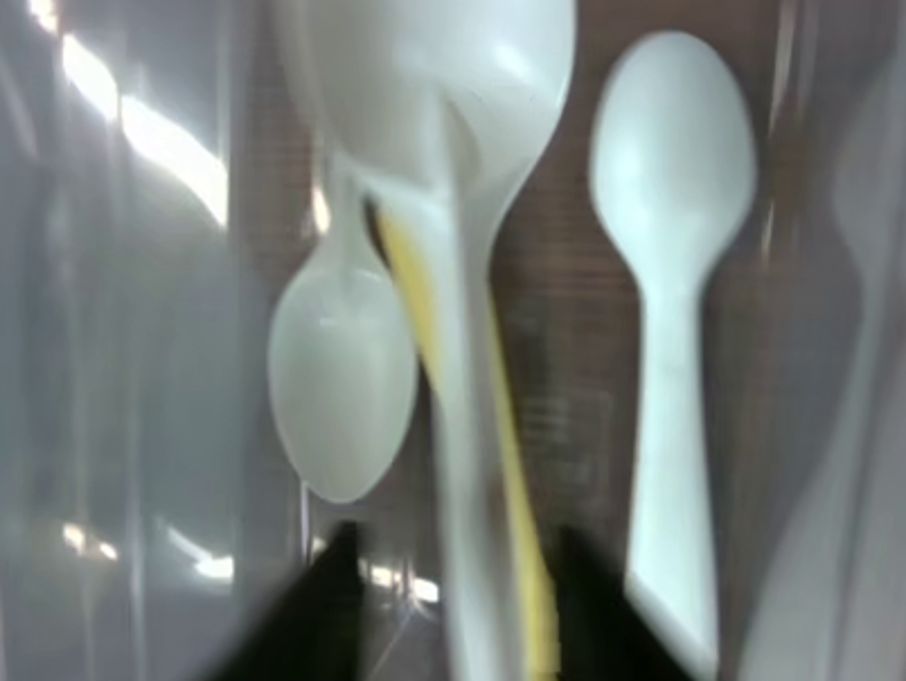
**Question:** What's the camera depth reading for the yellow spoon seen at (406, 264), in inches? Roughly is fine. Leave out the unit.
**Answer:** 7

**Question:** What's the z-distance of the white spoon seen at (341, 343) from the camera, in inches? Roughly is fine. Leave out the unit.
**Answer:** 7

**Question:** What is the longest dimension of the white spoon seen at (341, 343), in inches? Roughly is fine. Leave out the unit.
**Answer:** 3

